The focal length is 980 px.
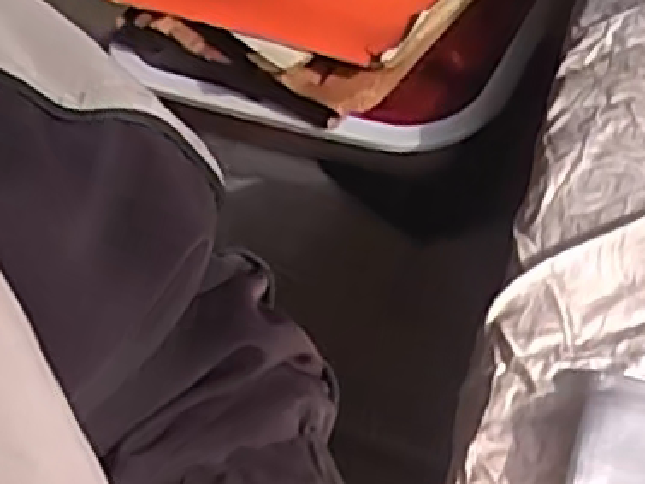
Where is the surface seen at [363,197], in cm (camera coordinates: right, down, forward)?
(2.9, -3.2, 68.8)

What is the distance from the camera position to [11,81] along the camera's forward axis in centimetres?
24.3

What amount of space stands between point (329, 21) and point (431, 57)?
0.099 meters

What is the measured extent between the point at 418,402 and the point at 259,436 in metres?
0.493

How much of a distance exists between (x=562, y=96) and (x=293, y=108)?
0.566 feet

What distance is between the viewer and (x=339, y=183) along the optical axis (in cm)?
68.9

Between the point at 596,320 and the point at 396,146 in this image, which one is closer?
the point at 596,320

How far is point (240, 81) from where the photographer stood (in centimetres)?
61.4

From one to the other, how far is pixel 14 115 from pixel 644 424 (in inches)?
9.67

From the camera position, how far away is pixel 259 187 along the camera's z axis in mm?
720

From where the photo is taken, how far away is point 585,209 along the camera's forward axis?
0.452 meters

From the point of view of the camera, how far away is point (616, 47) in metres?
0.520

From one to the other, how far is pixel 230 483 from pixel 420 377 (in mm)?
485

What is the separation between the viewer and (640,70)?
50.0cm

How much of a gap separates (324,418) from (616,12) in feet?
1.110

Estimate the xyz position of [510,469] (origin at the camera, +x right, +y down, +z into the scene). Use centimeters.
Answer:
(7.2, 8.7, 37.3)

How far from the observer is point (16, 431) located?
198 millimetres

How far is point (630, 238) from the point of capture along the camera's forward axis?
428 mm

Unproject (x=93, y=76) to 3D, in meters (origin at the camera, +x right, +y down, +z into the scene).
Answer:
(-0.062, -0.045, 0.266)
